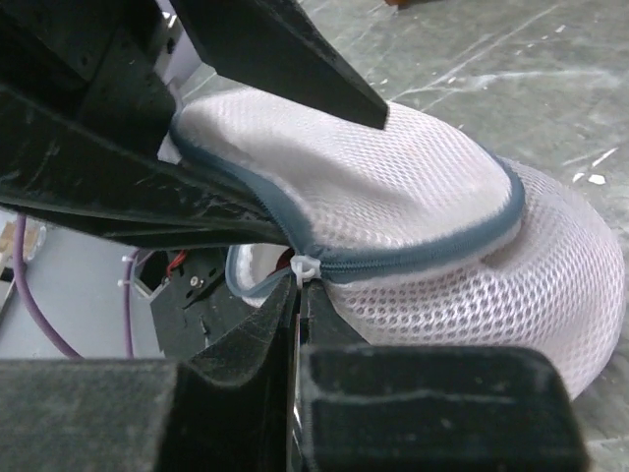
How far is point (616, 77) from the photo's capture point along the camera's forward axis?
0.273 m

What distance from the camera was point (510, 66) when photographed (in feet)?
1.058

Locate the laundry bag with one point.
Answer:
(445, 226)

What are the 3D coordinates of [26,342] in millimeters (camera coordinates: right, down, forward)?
(-422, 156, 623)

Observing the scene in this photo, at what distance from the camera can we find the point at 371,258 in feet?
0.450

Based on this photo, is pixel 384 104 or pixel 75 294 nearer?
pixel 384 104

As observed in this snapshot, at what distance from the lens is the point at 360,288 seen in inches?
5.56

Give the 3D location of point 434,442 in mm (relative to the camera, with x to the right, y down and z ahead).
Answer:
(8, 14, 29)

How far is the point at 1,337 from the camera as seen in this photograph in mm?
682

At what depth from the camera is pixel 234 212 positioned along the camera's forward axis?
4.92 inches

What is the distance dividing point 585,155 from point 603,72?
63 mm

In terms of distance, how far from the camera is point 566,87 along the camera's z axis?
0.290 meters

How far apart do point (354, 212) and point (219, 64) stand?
0.072 m

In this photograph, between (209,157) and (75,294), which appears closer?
(209,157)

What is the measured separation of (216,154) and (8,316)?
2.424 feet

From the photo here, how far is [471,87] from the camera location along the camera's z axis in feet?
1.103

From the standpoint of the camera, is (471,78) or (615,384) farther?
(471,78)

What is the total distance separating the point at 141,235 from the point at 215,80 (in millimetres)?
491
